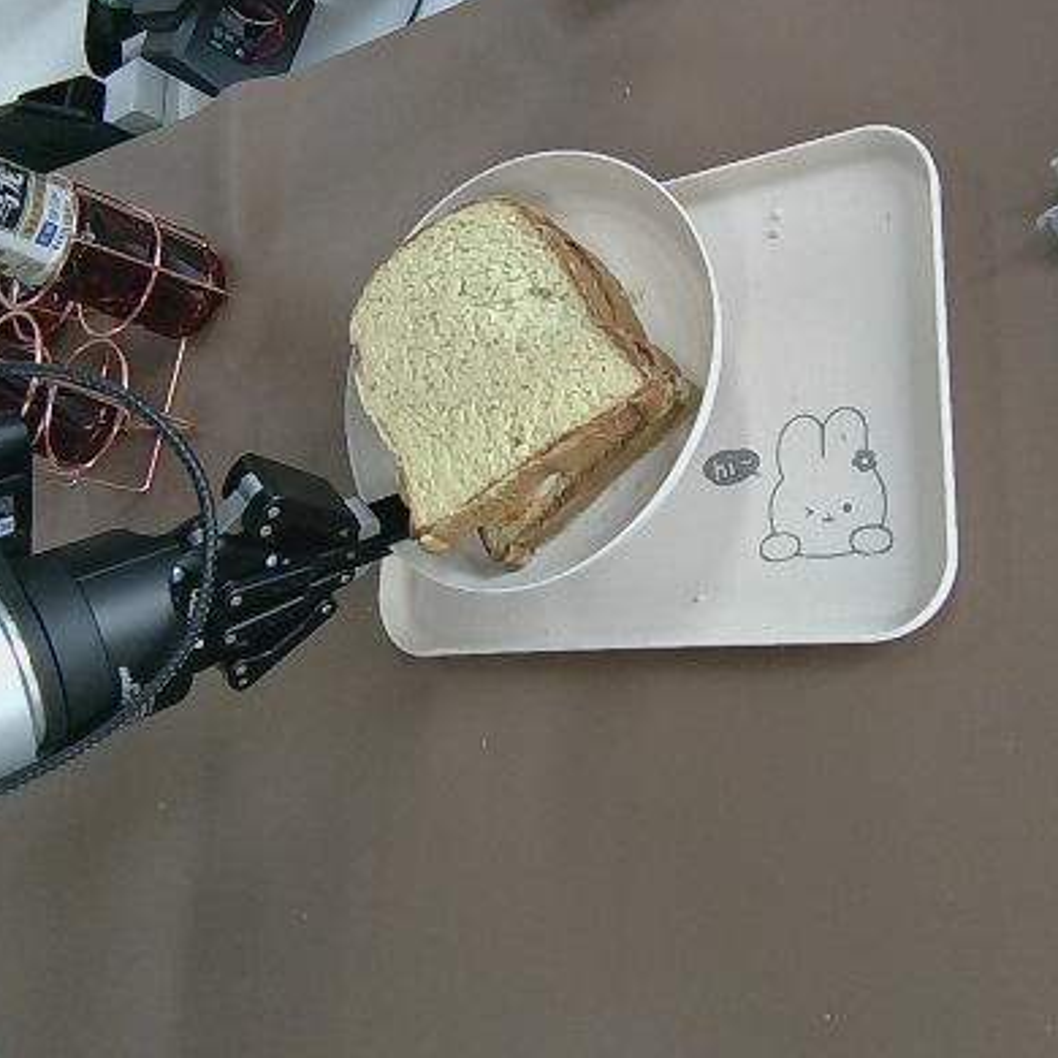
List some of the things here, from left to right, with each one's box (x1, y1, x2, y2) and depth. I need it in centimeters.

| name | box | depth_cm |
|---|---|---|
| white round plate | [347, 152, 722, 591] | 57.3 |
| sandwich | [350, 198, 697, 567] | 53.6 |
| white rectangular tray | [380, 128, 958, 657] | 52.4 |

